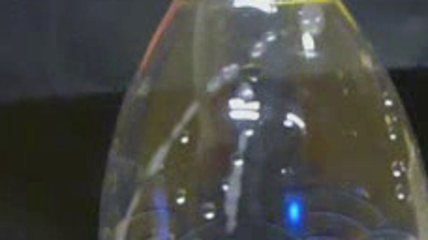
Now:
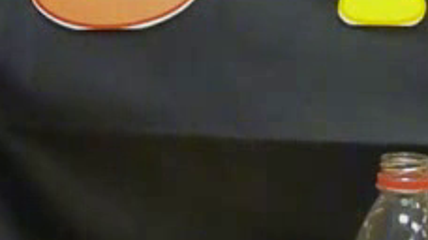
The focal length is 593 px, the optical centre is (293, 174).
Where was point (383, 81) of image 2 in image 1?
out of view
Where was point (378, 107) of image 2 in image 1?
hidden
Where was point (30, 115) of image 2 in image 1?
out of view
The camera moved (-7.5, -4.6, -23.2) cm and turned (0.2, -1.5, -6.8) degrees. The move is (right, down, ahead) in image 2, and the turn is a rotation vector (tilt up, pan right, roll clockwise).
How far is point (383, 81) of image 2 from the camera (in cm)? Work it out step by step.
Same point in image 1: out of view, so can't triangulate
Depth by eye: about 73.1 cm
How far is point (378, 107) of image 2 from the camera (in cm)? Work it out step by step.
Same point in image 1: hidden, so can't triangulate
Depth by eye: about 73.4 cm
